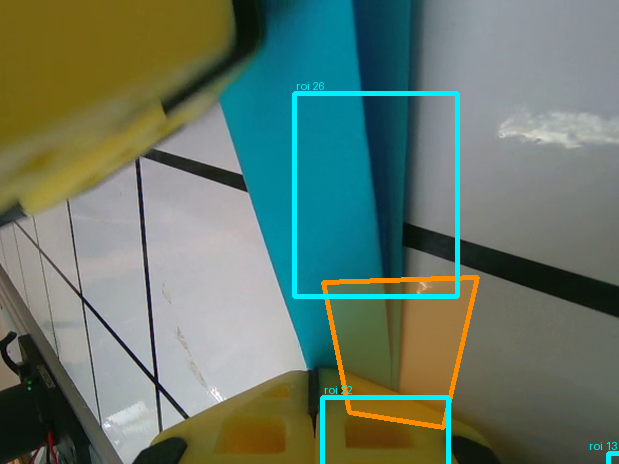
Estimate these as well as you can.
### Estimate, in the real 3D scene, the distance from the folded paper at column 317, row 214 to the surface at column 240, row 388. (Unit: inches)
2.9 in

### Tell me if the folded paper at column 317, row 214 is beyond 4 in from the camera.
No

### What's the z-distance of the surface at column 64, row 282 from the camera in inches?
10.7 in

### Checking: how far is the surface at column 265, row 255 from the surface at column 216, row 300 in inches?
1.3 in

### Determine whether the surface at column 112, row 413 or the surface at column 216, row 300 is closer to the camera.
The surface at column 216, row 300

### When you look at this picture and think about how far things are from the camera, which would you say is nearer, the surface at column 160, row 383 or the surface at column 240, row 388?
The surface at column 240, row 388

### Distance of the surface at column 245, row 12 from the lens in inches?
2.6 in

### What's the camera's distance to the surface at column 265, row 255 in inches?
4.1 in

